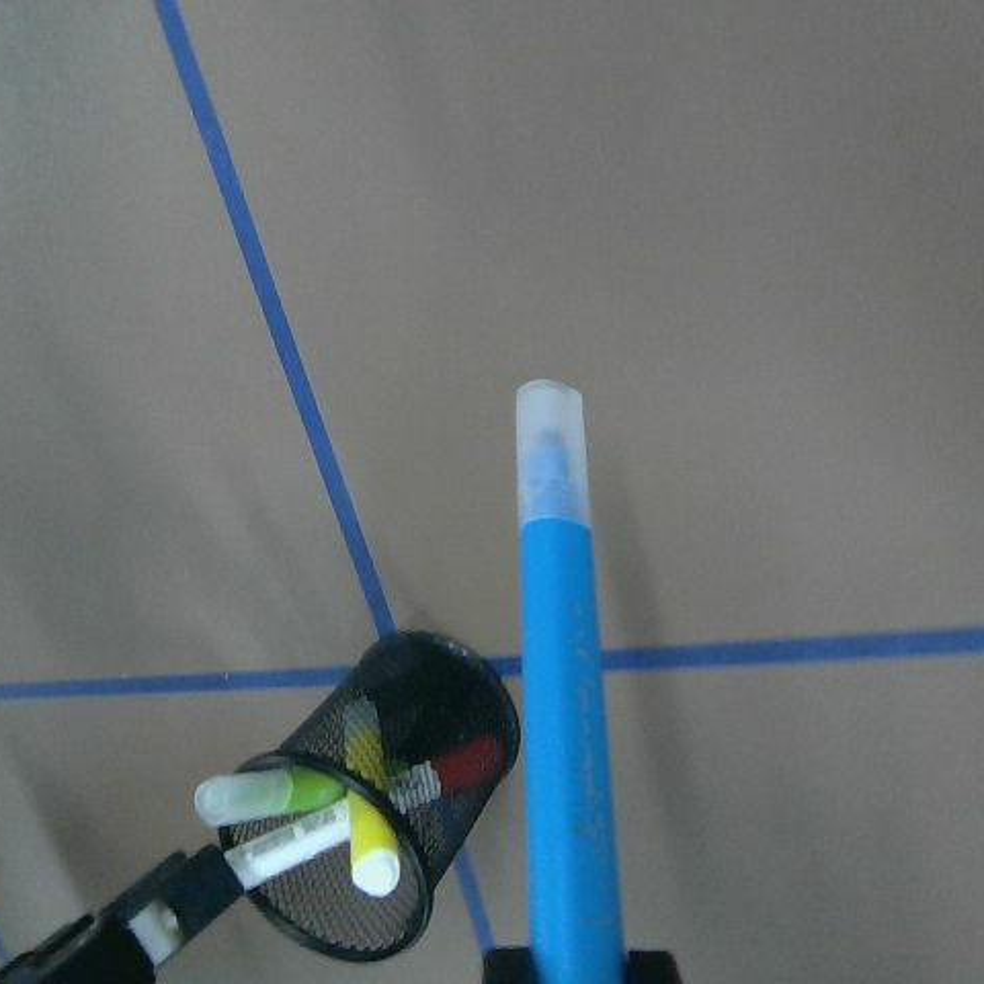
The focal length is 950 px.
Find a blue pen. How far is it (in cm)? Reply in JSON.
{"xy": [575, 923], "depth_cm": 13.9}
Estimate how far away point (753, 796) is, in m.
0.38
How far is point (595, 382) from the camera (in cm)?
34.1
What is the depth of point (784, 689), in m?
0.36
